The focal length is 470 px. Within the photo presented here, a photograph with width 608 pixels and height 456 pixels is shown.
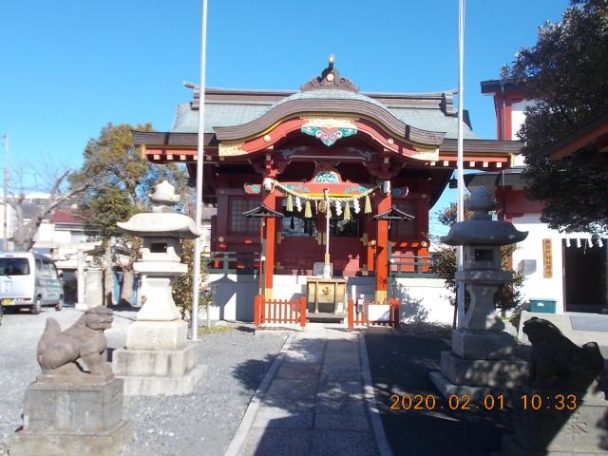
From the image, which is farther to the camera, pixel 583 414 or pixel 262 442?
pixel 262 442

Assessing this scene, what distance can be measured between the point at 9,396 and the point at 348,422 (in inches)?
178

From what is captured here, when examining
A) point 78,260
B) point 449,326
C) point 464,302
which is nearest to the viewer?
point 464,302

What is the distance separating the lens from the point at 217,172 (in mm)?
15891

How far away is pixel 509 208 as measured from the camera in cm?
1499

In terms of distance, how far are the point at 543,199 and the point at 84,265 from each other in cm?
2035

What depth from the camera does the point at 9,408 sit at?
5.69 metres

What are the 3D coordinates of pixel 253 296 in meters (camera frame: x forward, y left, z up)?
(13.54, 1.48, -2.00)

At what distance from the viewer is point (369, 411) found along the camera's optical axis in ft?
18.1

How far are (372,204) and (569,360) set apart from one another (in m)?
9.95

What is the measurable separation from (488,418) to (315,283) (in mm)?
7154

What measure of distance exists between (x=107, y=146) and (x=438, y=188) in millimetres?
14566

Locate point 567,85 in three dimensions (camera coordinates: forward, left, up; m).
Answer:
(6.39, -3.62, 1.96)

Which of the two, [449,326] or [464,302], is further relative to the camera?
[449,326]

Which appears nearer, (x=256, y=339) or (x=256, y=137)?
(x=256, y=339)

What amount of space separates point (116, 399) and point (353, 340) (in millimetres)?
6213

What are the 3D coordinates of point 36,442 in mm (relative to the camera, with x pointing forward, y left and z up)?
(4184, 2402, -1924)

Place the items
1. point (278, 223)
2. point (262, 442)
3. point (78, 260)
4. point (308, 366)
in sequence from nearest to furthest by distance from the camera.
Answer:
point (262, 442)
point (308, 366)
point (278, 223)
point (78, 260)

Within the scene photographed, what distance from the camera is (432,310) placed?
13195 millimetres

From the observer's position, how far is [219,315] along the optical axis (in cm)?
1339

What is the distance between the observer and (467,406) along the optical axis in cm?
586

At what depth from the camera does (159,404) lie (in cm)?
590

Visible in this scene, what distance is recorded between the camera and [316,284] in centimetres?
1229
